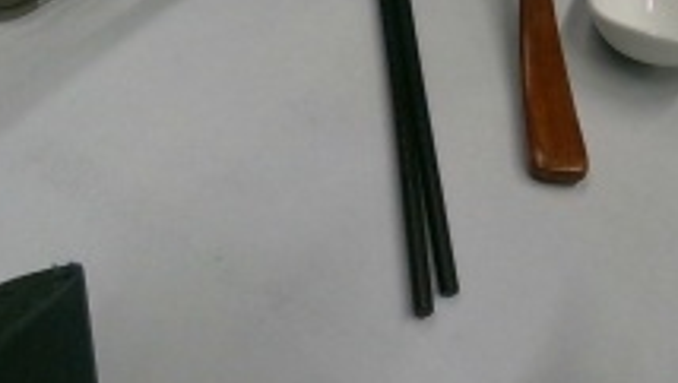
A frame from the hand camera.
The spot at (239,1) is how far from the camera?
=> Approx. 22.2 cm
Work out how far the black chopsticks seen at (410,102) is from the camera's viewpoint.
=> Approx. 19.1 cm
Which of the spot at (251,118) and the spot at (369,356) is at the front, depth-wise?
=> The spot at (369,356)
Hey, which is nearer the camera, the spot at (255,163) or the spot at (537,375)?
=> The spot at (537,375)
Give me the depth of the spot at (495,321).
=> Approx. 15.0 cm
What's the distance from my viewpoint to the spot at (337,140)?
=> Approx. 18.4 cm
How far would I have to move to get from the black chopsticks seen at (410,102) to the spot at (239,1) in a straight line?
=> Approx. 6.9 cm
